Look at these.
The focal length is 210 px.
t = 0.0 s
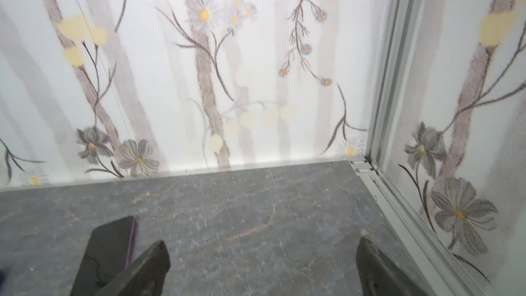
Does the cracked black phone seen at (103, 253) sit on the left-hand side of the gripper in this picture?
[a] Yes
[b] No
a

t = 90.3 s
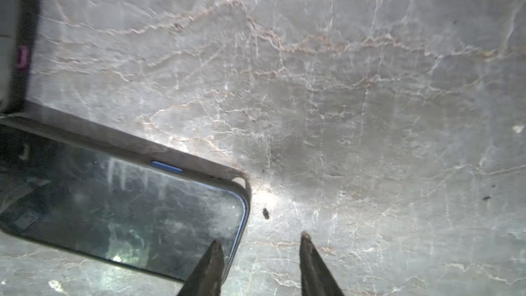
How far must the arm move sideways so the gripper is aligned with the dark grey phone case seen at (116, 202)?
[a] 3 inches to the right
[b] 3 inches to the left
b

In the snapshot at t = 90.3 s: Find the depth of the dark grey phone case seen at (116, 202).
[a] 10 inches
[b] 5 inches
b

